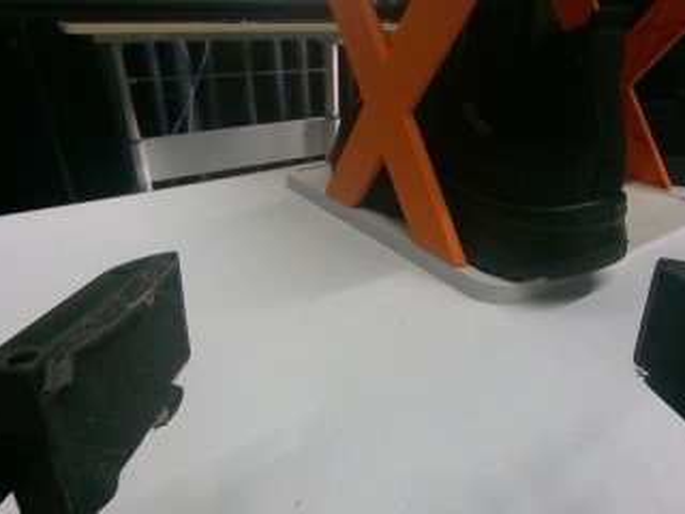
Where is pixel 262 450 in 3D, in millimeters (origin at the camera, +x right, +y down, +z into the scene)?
(-28, 67, 162)

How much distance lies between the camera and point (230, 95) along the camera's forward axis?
204.8 centimetres

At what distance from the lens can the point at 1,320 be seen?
241mm

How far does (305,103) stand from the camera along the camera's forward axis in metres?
2.226

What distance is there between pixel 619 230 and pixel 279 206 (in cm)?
24.4

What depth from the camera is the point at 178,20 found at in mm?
1334

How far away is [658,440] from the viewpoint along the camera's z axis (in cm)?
15.8

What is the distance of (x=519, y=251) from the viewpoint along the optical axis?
233 mm

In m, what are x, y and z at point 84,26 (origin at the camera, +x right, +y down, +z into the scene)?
(-0.643, -0.575, 1.190)

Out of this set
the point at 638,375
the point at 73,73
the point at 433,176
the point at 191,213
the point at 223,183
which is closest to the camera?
the point at 638,375

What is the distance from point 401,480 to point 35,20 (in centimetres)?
161.8

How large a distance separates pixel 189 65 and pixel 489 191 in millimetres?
1976

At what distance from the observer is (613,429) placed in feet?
0.534

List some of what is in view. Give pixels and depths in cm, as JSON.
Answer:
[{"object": "orange cross brace", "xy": [397, 118], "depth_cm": 26.3}]

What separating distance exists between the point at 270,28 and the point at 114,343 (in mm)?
1482

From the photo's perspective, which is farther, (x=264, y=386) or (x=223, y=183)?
(x=223, y=183)

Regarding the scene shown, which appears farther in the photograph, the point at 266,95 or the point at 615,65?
the point at 266,95

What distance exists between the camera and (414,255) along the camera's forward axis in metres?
0.281
